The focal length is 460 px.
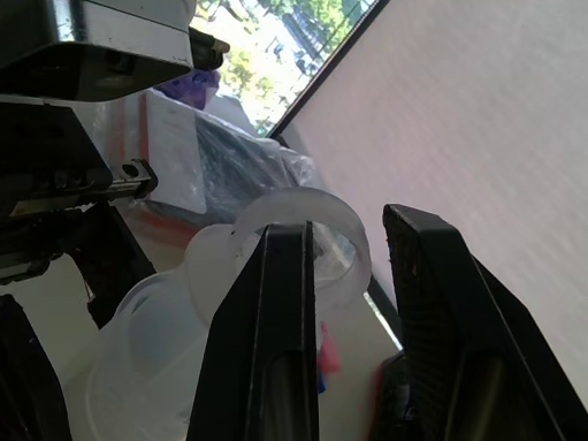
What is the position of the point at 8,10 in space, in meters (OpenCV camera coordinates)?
(-0.058, -0.043, 0.089)

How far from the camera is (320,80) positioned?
3.193ft

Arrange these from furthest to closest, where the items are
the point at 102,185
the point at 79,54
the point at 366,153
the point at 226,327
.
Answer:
the point at 366,153
the point at 102,185
the point at 79,54
the point at 226,327

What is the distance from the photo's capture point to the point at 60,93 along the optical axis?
0.419ft

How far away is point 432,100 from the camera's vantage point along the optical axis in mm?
803

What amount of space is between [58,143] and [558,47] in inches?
29.83

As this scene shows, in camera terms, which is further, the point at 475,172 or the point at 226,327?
the point at 475,172

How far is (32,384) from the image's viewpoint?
11.3 centimetres

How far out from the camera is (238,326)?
0.217 feet

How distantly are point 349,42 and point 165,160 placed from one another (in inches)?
24.06

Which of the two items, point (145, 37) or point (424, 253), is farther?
point (145, 37)

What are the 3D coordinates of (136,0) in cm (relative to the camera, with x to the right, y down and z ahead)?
(-3.5, -4.9, 9.9)

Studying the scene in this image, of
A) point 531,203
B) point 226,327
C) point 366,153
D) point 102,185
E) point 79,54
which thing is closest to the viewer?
point 226,327

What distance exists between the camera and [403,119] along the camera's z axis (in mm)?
840

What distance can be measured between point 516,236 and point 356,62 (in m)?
0.45

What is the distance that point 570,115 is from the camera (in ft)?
2.19

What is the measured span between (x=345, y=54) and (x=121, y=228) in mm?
837

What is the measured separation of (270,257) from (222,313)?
0.50 inches

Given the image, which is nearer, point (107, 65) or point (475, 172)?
point (107, 65)

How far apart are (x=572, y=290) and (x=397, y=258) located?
2.284 feet

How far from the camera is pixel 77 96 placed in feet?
0.44

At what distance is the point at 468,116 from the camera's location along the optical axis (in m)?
0.76

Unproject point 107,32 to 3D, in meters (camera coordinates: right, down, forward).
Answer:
(-0.039, -0.040, 0.093)
